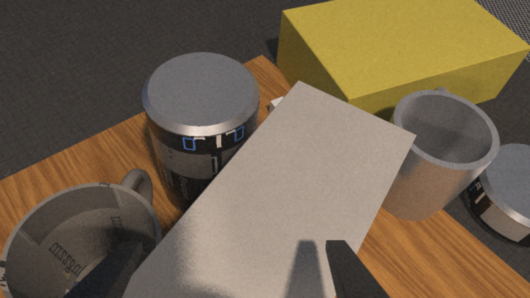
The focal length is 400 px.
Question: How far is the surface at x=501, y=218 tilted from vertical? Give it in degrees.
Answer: 0

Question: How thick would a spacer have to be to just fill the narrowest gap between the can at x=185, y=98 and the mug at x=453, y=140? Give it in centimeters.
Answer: 9.5

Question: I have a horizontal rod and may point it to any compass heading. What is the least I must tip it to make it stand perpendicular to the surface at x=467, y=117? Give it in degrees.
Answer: 1

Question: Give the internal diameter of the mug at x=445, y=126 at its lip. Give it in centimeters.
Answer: 6.3

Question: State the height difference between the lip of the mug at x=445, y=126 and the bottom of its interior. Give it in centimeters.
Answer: 7.7

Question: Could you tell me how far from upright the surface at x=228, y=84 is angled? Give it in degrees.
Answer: 90

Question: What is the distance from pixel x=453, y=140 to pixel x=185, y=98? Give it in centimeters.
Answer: 21.4

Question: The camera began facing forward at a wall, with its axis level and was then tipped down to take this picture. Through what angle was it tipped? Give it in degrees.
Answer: 52

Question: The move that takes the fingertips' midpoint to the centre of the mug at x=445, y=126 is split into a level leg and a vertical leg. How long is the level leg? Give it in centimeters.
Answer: 19.0

